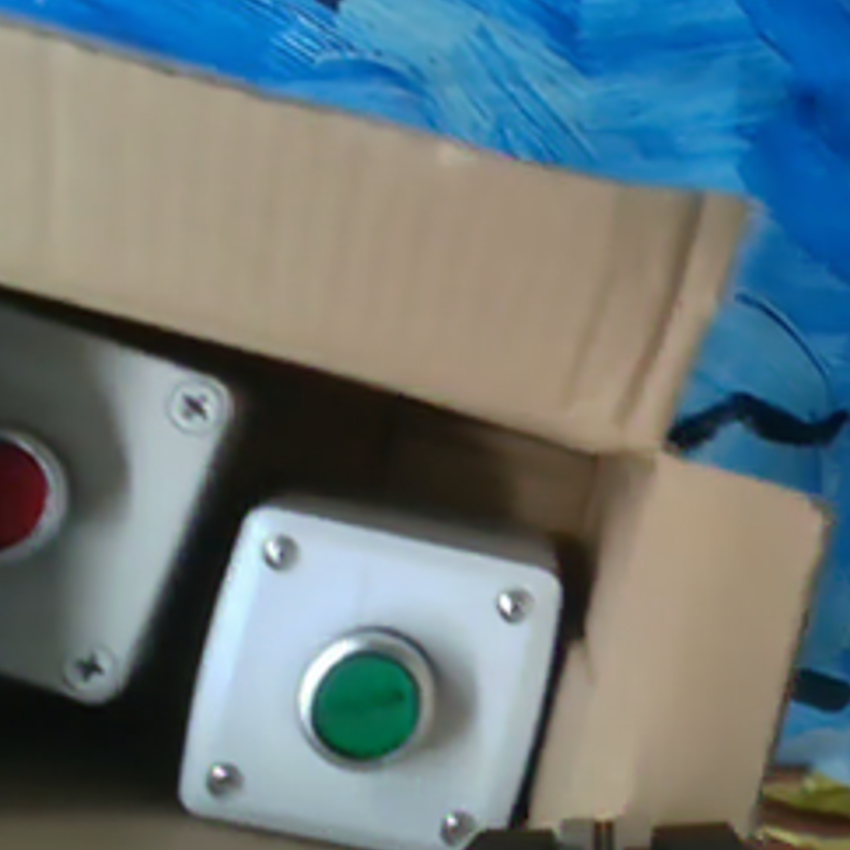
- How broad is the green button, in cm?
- 2.3cm
